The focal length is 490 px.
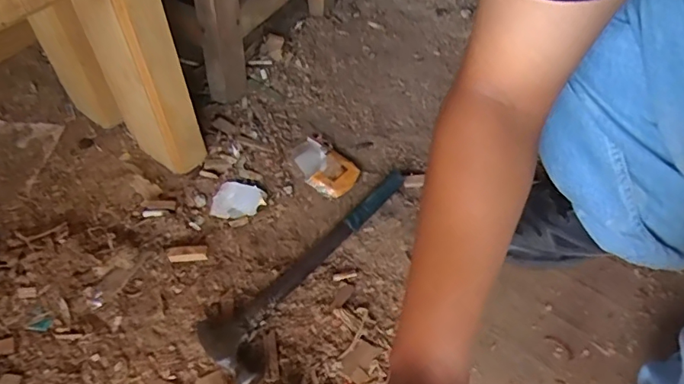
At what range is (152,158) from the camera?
0.746m

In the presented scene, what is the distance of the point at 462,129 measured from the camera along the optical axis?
1.223 ft

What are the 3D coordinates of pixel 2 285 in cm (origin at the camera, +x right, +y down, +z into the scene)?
(-43.2, 11.9, 62.3)

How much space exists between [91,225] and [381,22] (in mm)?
641

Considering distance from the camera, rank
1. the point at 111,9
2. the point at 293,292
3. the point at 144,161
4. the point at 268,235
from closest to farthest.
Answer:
the point at 111,9 < the point at 293,292 < the point at 268,235 < the point at 144,161

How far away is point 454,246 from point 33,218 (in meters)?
0.626

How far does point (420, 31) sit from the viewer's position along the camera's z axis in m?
0.964

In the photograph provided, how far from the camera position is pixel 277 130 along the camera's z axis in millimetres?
771

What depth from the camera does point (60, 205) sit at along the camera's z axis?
27.88 inches

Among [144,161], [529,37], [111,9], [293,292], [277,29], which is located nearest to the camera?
[529,37]

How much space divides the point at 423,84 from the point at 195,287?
1.704ft

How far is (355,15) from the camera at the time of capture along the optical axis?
0.984 meters

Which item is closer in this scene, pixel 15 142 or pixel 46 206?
pixel 46 206

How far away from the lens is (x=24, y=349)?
1.901 ft

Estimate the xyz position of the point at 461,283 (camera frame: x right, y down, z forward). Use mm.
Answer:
(81, 62, 335)

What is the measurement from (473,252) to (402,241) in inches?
11.97

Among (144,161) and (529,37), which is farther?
(144,161)

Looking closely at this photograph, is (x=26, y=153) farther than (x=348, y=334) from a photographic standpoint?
Yes

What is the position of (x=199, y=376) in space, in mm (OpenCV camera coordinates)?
(-159, 205, 548)

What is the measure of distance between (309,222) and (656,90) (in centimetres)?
42.3

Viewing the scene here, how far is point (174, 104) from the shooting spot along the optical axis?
0.645 m

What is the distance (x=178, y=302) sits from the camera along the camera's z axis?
0.602m

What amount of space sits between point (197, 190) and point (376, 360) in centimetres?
34.2
